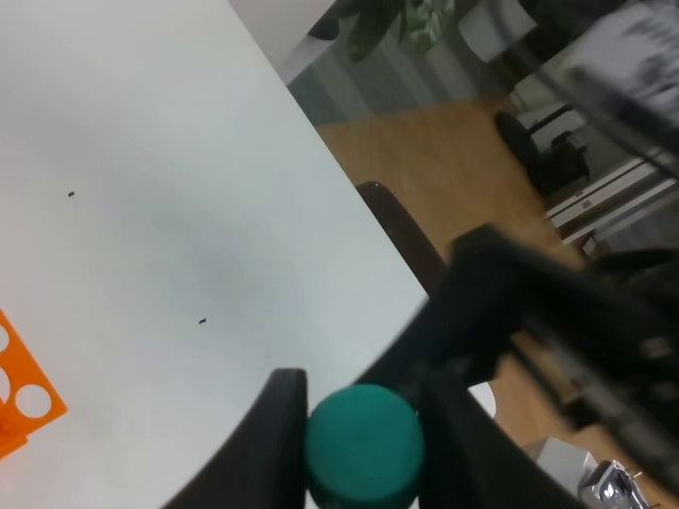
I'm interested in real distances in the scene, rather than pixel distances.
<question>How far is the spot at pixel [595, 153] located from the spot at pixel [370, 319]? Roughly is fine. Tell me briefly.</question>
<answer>Looks like 12 ft.</answer>
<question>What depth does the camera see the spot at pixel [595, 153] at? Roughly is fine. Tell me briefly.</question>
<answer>I'd estimate 12 ft.</answer>
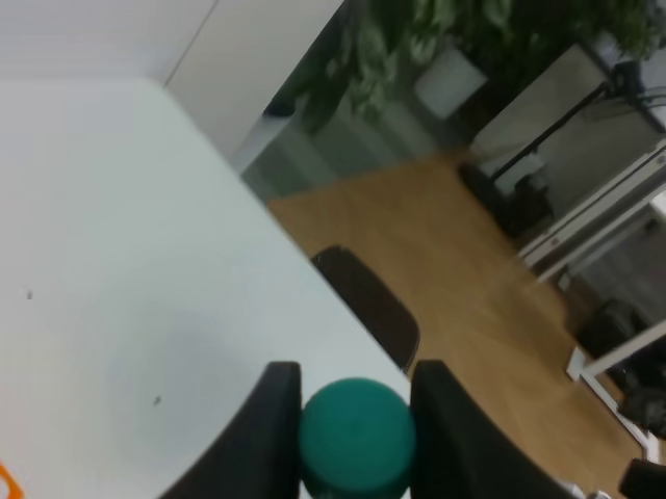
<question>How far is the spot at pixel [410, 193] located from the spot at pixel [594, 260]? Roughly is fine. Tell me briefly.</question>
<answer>Looks like 5 ft.</answer>
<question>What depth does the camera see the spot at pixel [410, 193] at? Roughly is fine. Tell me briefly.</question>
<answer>I'd estimate 10 ft.</answer>
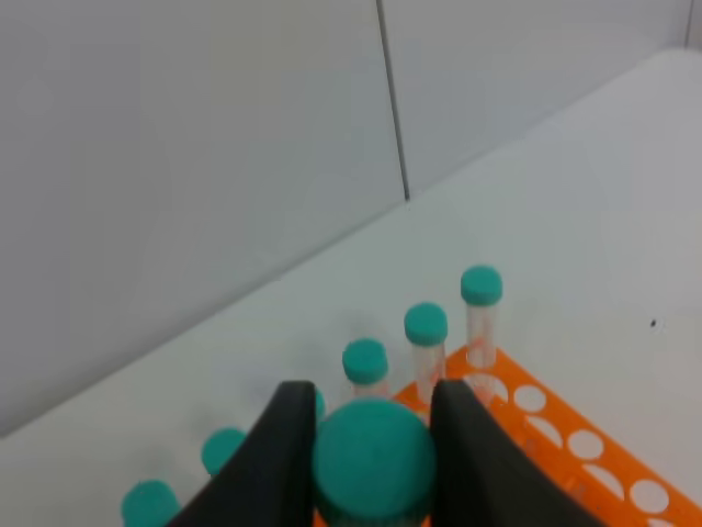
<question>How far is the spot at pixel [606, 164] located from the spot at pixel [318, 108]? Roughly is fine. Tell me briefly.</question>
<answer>Looks like 1 ft.</answer>
